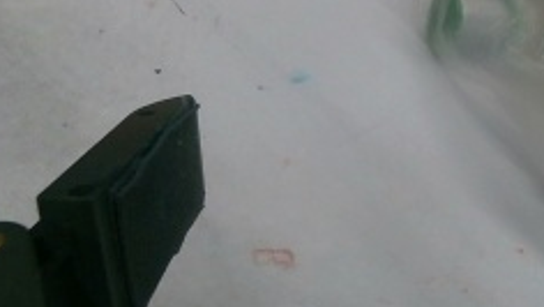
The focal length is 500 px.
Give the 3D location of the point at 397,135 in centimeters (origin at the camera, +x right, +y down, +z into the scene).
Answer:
(6.0, -0.9, 23.3)

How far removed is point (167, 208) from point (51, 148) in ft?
0.42

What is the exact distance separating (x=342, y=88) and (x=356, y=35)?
5.7 cm

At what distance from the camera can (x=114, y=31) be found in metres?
0.26

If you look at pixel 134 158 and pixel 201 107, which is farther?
pixel 201 107

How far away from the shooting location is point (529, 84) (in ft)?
0.73

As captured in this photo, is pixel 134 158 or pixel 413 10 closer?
pixel 134 158

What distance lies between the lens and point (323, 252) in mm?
182

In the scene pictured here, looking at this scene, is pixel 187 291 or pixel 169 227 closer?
pixel 169 227

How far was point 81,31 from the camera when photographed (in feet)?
0.83

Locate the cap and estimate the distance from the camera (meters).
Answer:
[448, 26], 0.276 meters

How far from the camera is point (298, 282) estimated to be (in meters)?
0.17

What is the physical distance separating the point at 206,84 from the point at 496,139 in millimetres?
147

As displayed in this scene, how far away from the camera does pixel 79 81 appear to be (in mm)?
227

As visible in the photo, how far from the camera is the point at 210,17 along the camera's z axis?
11.04 inches

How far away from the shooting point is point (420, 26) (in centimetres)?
31.3

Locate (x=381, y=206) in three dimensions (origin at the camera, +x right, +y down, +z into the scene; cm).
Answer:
(4.5, 2.1, 20.1)

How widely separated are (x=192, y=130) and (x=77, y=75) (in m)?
0.15
